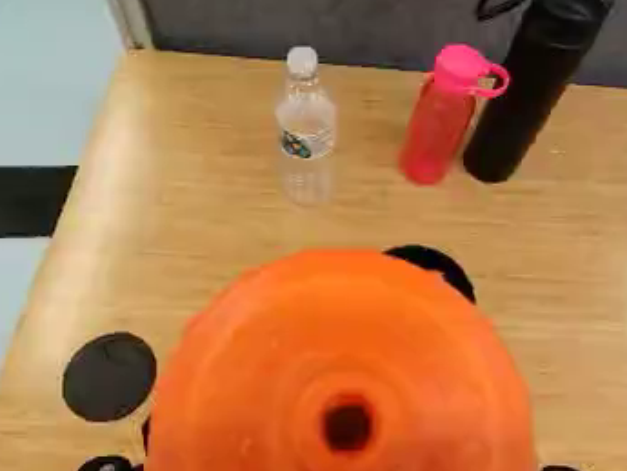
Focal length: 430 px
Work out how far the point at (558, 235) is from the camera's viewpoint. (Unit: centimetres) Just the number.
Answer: 55.7
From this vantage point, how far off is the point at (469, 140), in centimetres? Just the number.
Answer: 59.5
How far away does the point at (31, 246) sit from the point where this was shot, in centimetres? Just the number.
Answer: 136.7
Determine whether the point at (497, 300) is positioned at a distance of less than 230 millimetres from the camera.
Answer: nope
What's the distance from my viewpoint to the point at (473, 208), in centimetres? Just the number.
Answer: 57.9
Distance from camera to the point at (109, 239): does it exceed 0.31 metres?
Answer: yep
